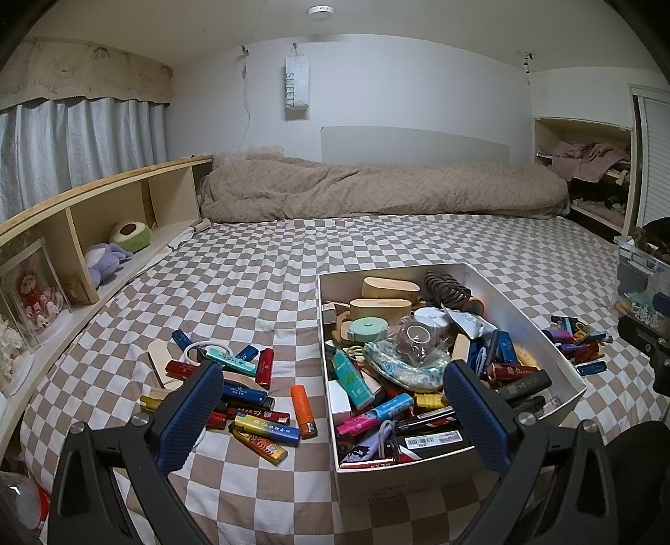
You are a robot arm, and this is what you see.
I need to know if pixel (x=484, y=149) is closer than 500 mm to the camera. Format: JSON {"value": false}
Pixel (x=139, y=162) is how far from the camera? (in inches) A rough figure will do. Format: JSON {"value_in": 36}
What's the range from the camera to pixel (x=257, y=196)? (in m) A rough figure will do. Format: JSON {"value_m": 1.04}
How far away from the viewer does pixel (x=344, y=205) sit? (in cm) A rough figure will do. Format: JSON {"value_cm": 109}
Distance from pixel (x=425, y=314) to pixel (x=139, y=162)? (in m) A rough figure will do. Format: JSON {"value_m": 1.33}
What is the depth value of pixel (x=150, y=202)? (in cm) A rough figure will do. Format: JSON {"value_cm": 100}
